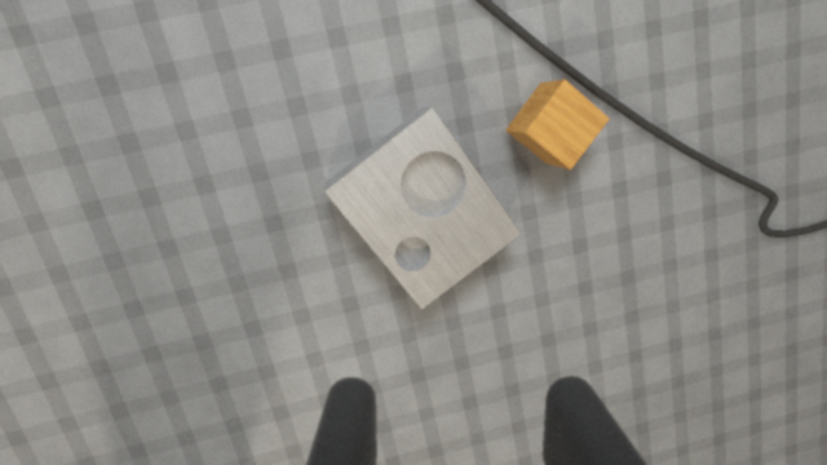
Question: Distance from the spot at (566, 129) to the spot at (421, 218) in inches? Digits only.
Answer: 4.3

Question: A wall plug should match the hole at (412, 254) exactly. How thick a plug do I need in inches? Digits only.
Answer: 0.9

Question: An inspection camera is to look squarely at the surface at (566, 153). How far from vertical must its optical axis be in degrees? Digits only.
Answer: 1

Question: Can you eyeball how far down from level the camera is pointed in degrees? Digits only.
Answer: 74

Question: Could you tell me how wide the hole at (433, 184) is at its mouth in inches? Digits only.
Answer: 1.7

